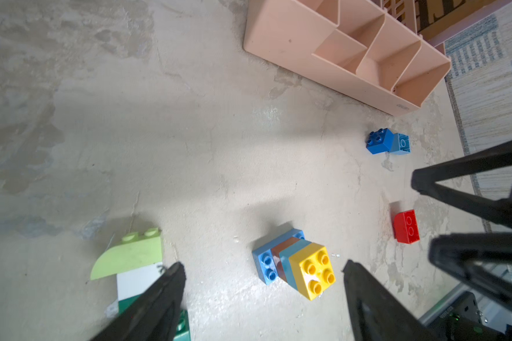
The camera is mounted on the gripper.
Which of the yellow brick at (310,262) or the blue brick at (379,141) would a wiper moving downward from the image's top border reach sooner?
The blue brick.
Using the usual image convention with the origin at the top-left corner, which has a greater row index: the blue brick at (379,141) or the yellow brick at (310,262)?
The yellow brick.
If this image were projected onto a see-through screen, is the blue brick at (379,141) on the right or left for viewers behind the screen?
Left.
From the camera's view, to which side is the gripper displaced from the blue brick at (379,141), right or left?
Left.
